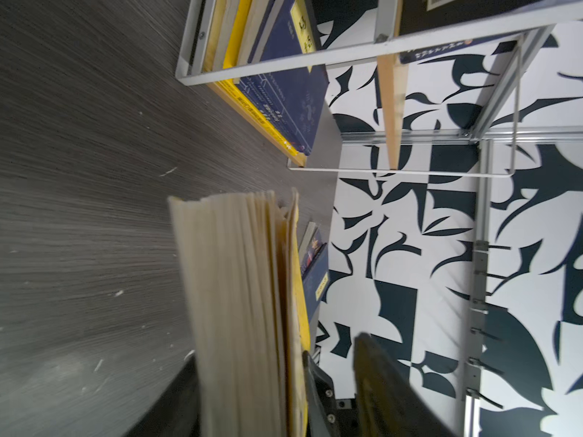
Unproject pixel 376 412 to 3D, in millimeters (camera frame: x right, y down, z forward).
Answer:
(27, 58, 81)

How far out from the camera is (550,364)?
0.659m

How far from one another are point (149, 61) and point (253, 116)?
0.124 meters

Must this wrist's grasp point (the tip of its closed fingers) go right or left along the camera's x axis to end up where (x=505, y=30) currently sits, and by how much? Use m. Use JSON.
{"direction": "right", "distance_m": 0.120}

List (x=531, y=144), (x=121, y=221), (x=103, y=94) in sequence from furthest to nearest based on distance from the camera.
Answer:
(x=531, y=144)
(x=121, y=221)
(x=103, y=94)

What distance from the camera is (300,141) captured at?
370 millimetres

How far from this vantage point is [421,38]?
0.478ft

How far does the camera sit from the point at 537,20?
12.4 centimetres

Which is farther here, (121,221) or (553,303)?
(553,303)

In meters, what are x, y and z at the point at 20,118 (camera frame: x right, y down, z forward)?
(-0.174, -0.060, 0.150)

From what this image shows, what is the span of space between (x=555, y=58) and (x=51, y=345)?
2.825ft

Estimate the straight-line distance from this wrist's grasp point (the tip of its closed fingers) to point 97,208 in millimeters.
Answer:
194

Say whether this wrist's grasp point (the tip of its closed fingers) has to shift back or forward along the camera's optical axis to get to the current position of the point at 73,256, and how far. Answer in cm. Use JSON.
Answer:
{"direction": "forward", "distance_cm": 9.0}

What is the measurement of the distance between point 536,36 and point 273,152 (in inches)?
19.42

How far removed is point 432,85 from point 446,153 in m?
0.271

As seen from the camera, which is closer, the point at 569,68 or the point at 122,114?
the point at 122,114

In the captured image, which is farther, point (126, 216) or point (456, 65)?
point (456, 65)

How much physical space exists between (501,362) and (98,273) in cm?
94.5

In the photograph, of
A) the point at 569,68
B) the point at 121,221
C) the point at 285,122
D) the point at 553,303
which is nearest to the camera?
the point at 121,221

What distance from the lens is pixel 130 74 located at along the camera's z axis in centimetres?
20.6

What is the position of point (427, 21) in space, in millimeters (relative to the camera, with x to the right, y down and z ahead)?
(102, -138, 179)

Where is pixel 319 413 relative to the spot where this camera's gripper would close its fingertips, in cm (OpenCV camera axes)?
(2.5, 9.9, 10.7)

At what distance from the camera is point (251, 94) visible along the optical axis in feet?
0.890

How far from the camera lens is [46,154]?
16.4cm

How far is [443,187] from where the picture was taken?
804 millimetres

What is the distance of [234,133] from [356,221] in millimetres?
656

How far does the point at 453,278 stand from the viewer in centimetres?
76.2
